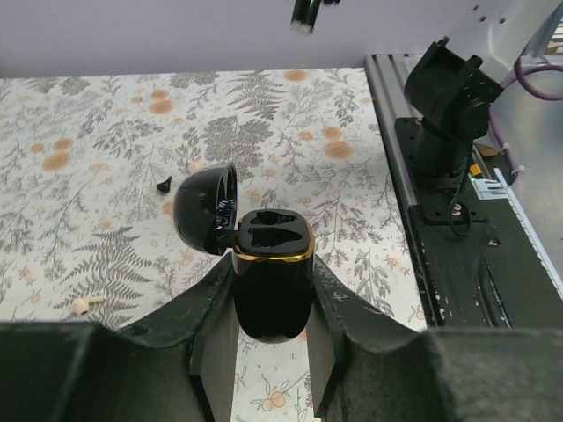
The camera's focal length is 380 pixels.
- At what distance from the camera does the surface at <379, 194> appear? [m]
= 0.473
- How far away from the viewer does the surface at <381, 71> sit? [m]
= 0.668
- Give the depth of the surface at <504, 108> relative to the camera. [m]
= 0.579
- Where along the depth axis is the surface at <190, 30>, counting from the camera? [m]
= 0.674
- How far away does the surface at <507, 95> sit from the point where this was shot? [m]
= 0.602
